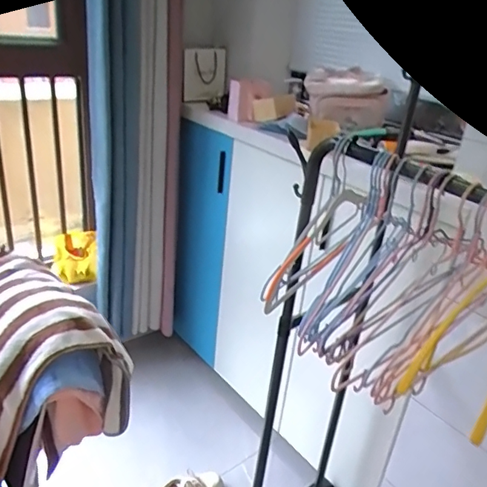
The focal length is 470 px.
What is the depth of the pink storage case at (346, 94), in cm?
140.4
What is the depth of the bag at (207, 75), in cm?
168.0
